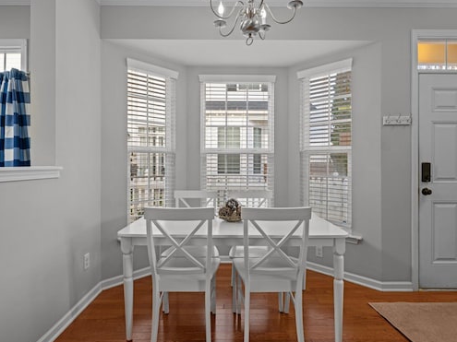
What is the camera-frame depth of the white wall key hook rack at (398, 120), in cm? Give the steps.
Edge pixels: (382, 120), (411, 120)
True size across the view ~ 28.3 cm
Apparent size = 411 - 382 = 29 px
Focal length ~ 310 px
Depth = focal length * true size / apparent size = 310 * 28.3 / 29 = 302.5 cm
